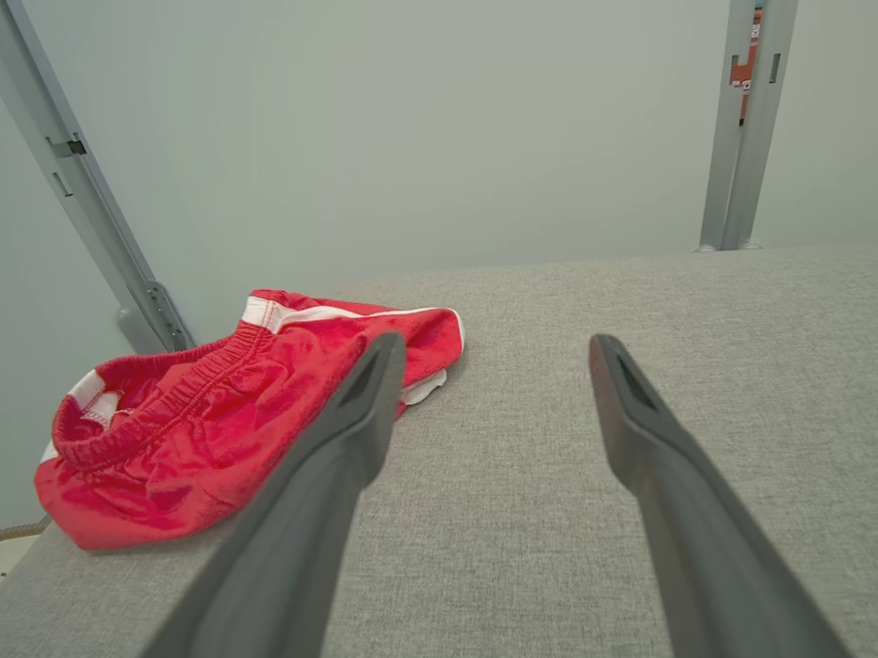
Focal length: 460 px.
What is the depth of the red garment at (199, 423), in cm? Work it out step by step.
True span ≈ 24.6 cm
Edge pixels: (40, 500), (441, 308)
Span in pixels = sqrt((441 - 40)^2 + (500 - 308)^2) = 445 px
Distance from the camera = focal length * true span / span in pixels = 460 * 24.6 / 445 = 25.4 cm
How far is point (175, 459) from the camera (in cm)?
24.2
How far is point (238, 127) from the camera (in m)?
0.671
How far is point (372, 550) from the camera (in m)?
0.205
